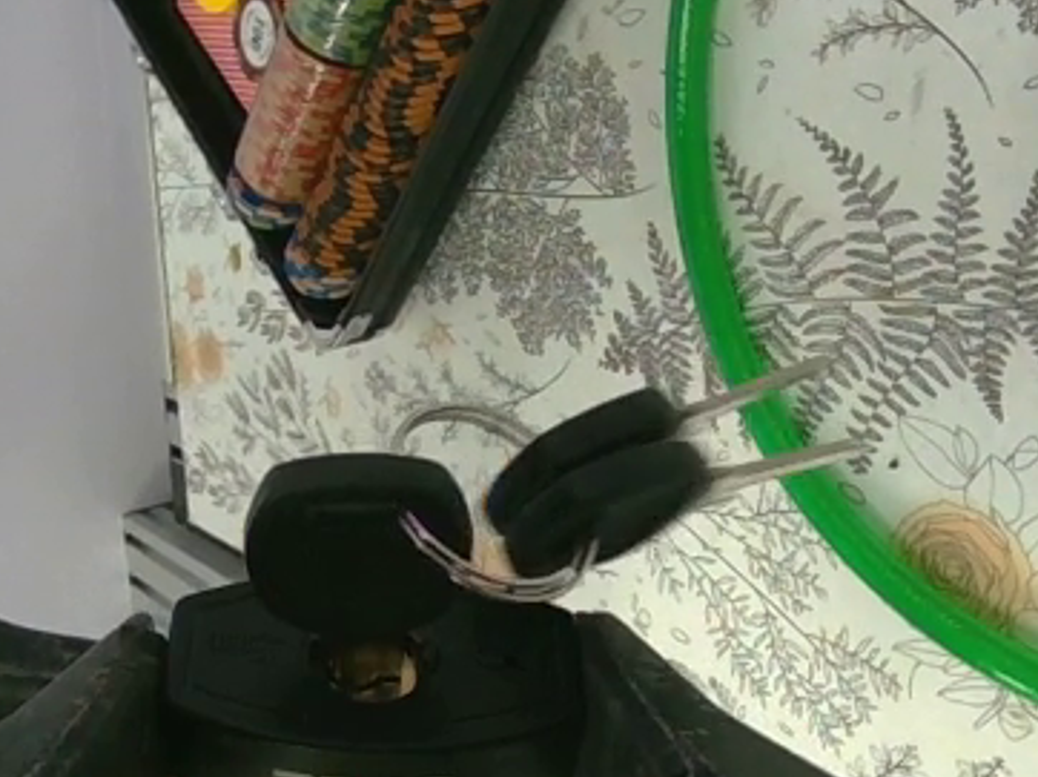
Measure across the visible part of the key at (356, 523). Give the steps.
Actual span ≈ 2.0 cm
Endpoints: (356, 454), (356, 643)
Span in pixels = 643 − 454 = 189 px
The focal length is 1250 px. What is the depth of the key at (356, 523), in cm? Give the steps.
Distance = focal length × actual span ÷ span in pixels = 1250 × 2.0 ÷ 189 = 13.2 cm
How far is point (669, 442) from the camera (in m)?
0.127
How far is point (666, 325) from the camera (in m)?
0.395
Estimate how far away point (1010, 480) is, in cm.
31.2
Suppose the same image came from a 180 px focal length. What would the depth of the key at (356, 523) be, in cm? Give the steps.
Distance = focal length × actual span ÷ span in pixels = 180 × 2.0 ÷ 189 = 1.9 cm
